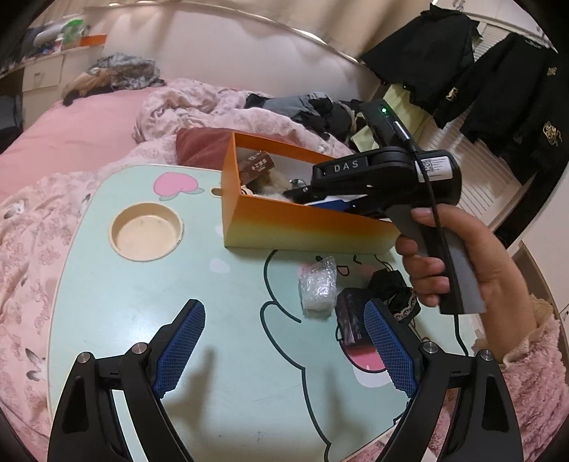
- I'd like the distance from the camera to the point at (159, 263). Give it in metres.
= 0.173
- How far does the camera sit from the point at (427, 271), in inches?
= 5.9
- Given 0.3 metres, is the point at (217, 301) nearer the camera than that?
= yes
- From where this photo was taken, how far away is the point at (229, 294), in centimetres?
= 18.1
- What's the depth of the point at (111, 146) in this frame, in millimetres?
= 483
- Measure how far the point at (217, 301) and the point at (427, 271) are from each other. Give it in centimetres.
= 17.4
